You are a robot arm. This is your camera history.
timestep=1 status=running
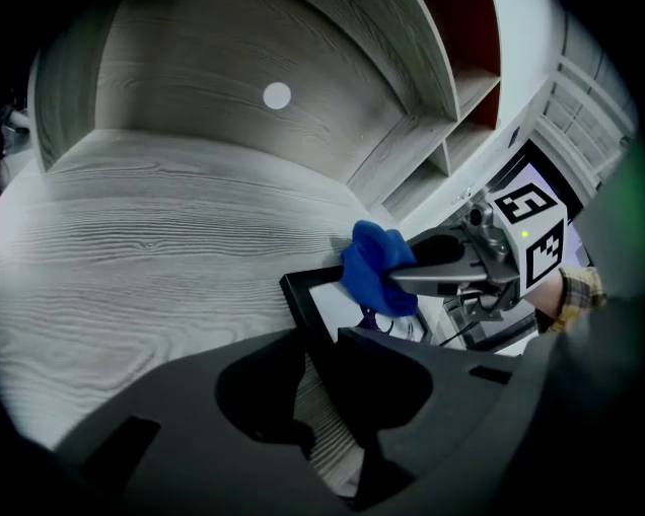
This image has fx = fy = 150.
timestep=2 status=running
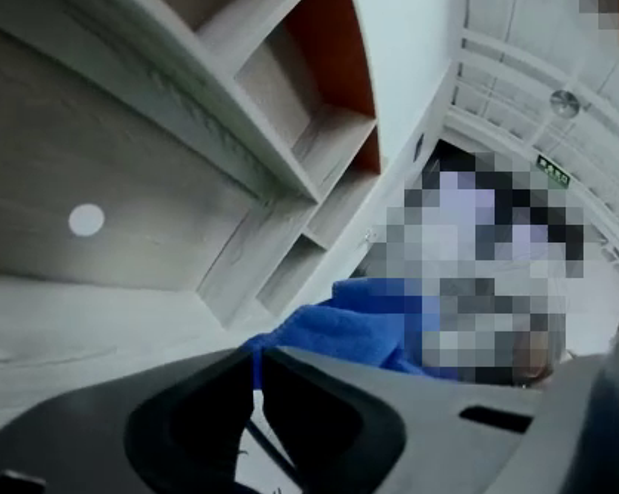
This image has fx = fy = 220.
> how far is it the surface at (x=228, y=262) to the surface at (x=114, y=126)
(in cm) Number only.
35.2
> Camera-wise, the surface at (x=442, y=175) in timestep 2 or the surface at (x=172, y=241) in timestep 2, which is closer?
surface at (x=172, y=241) in timestep 2
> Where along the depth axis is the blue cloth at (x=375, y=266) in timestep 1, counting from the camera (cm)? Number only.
16.1
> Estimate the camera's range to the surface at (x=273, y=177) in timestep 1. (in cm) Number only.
22.8
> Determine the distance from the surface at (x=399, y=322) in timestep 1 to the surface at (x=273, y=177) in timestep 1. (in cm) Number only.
28.6
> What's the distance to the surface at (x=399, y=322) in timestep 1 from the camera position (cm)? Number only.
17.7
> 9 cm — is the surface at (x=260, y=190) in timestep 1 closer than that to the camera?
no
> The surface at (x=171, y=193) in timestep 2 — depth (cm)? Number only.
30.8
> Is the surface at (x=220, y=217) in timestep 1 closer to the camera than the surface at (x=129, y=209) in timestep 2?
yes
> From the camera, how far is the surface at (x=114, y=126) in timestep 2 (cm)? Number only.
18.6
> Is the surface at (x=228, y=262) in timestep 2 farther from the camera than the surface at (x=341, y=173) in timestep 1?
yes
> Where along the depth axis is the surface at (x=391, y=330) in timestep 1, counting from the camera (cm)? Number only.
15.8
